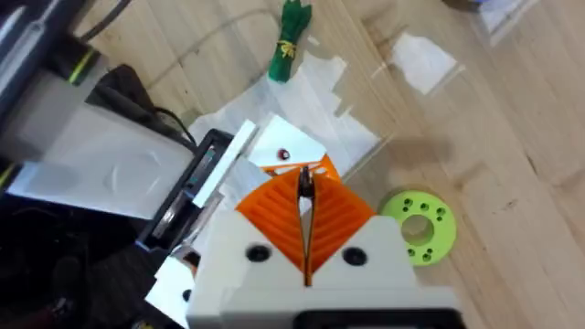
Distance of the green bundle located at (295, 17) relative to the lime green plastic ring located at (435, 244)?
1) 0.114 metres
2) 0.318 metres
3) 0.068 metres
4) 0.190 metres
2
